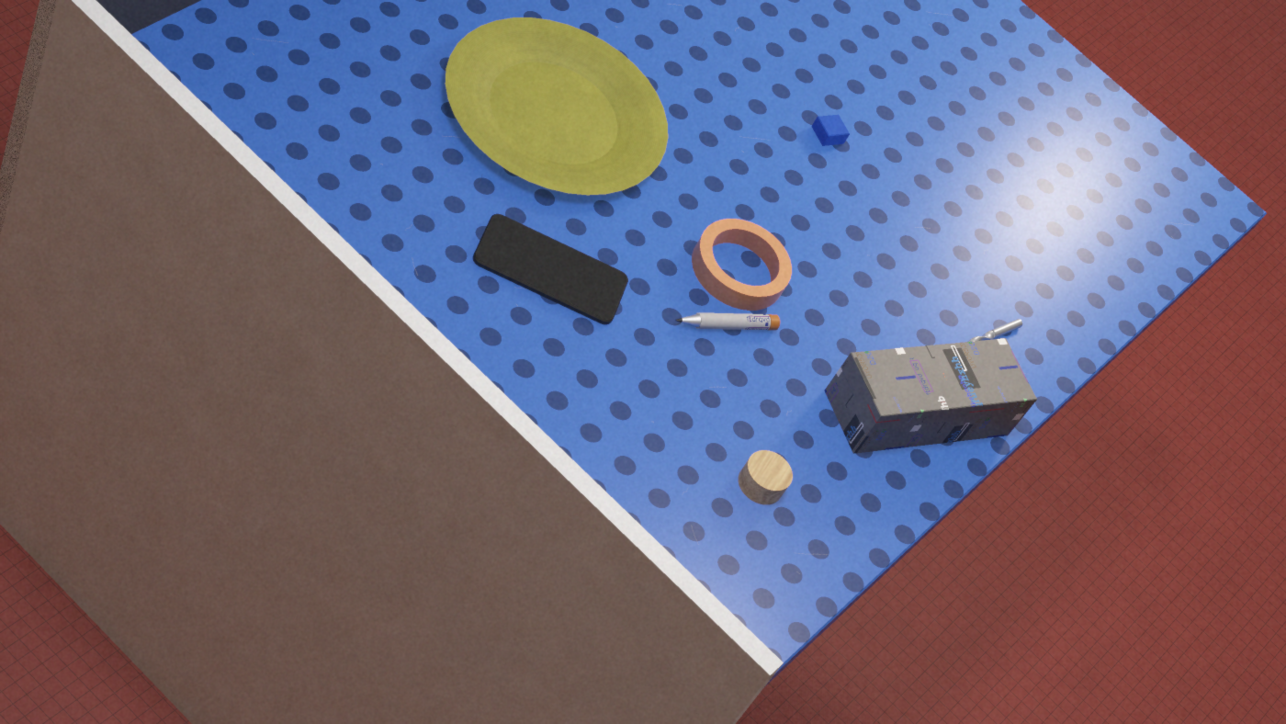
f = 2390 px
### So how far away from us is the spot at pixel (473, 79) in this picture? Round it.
Close to 8 ft.

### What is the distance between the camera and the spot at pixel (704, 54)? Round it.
Roughly 9 ft.

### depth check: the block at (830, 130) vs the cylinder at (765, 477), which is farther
The block is more distant.

